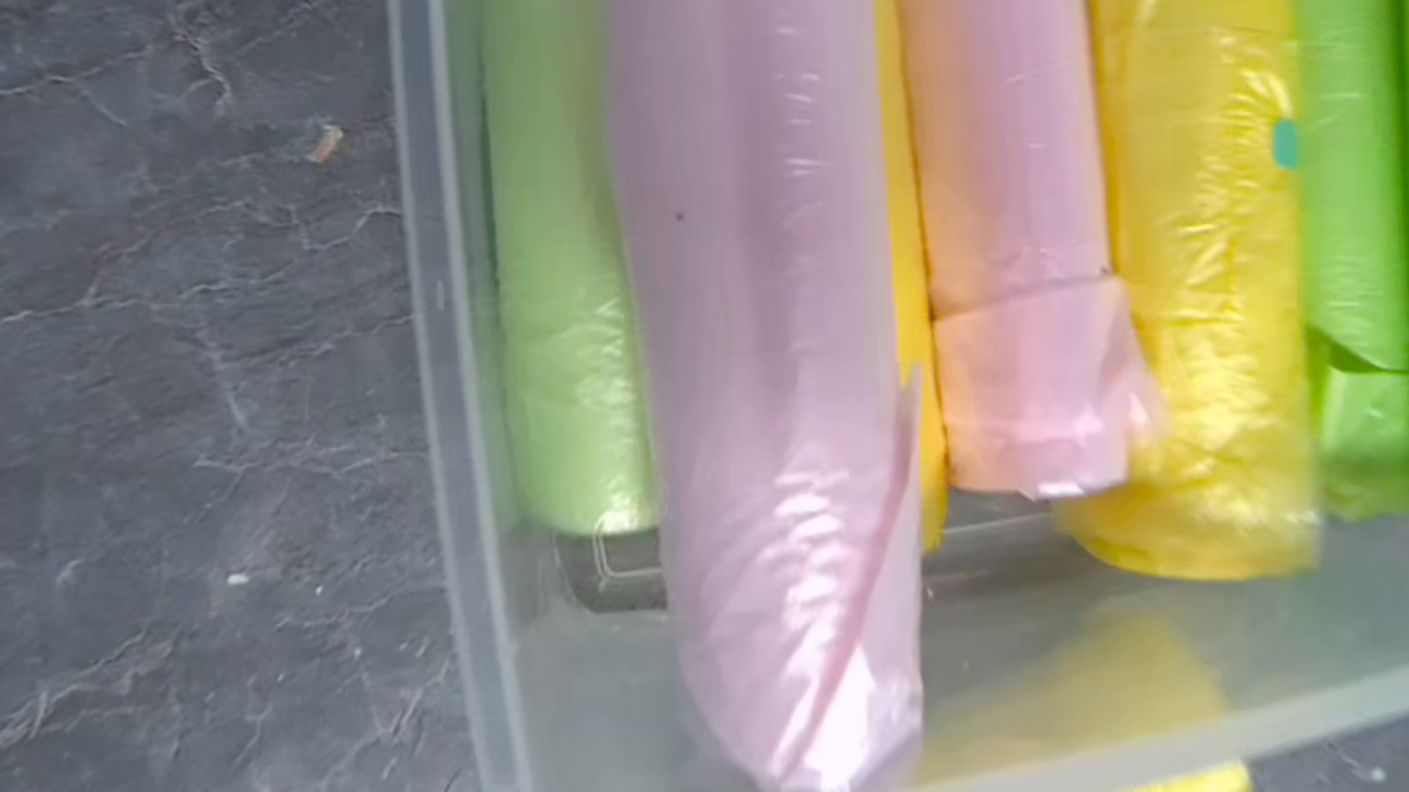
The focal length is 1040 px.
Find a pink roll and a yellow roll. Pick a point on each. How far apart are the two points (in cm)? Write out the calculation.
Pink roll: at (745, 133), depth ≈ 16.8 cm
Yellow roll: at (1212, 508), depth ≈ 23.5 cm
Offset in the image plane ≈ 12.1 cm
Depth offset = 23.5 - 16.8 = 6.7 cm
Total distance = √(offset in the image plane² + depth offset²) = √(12.1² + 6.7²) = 13.8 cm
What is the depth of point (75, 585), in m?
0.216
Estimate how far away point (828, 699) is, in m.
0.168
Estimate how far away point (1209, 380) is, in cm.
23.5
